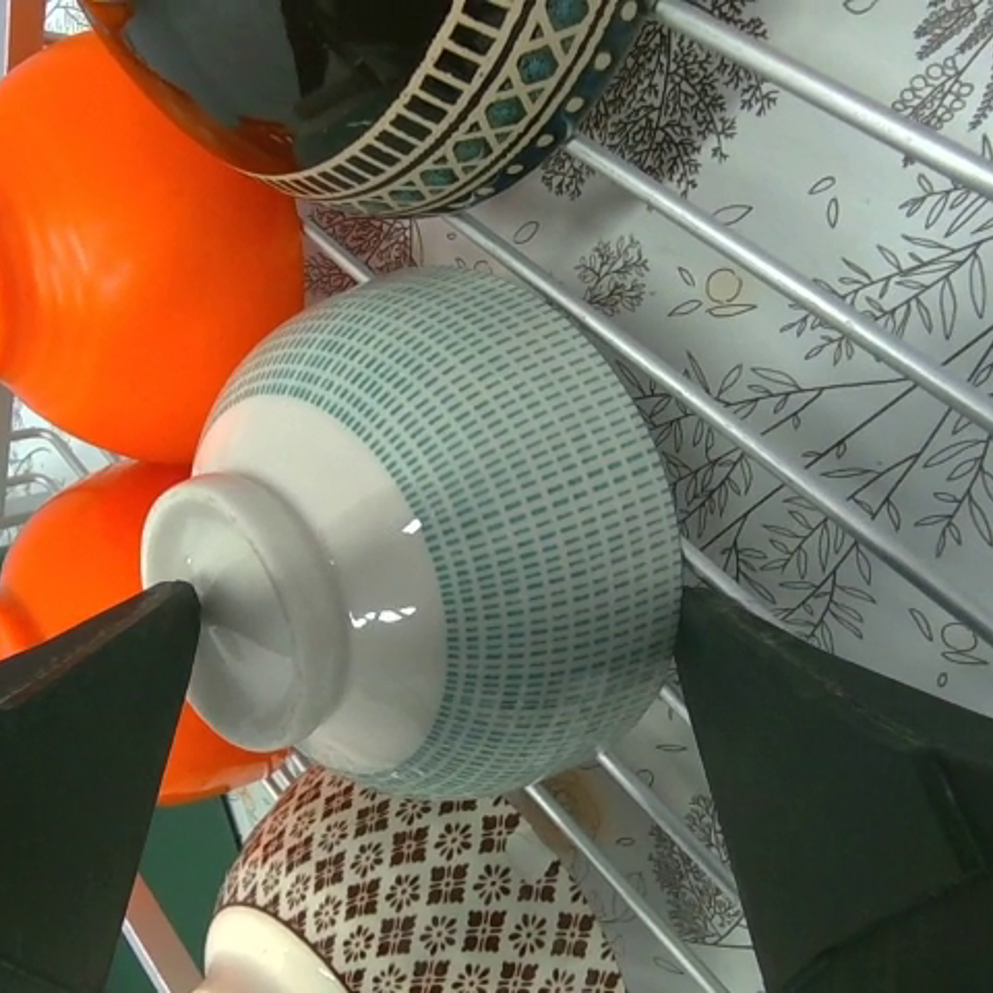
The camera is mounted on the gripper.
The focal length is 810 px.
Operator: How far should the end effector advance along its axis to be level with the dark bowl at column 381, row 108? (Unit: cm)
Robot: 3.6
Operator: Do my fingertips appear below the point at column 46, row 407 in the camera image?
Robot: yes
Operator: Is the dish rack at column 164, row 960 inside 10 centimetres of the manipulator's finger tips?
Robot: no
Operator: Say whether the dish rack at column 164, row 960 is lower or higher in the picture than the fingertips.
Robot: lower
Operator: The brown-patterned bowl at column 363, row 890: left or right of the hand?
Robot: left
